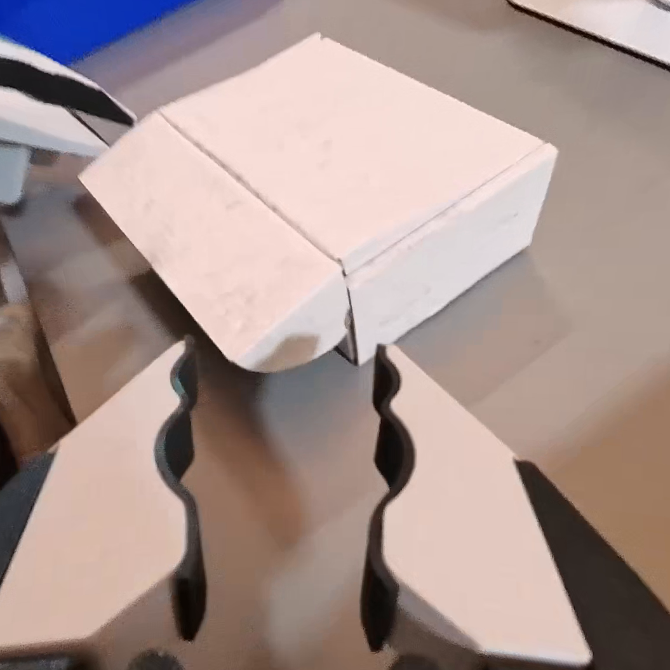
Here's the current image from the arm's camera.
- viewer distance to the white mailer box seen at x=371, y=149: 22.3 centimetres
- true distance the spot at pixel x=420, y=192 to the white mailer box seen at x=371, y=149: 3.5 centimetres
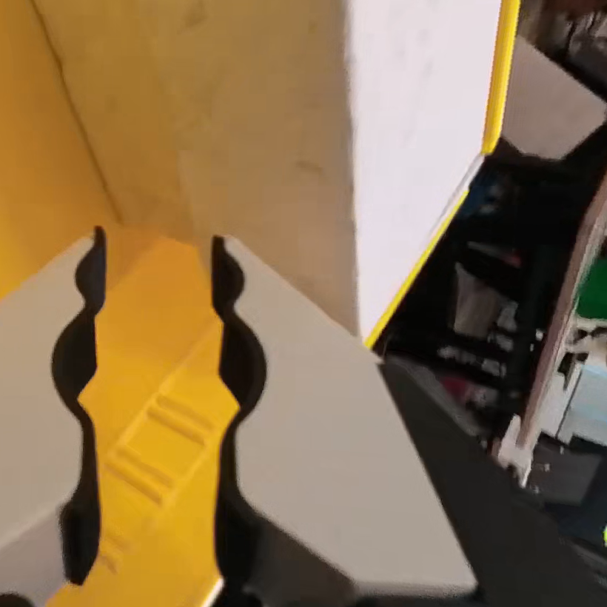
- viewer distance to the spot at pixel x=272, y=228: 17.6 centimetres
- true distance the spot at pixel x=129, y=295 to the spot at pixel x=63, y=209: 4.5 centimetres
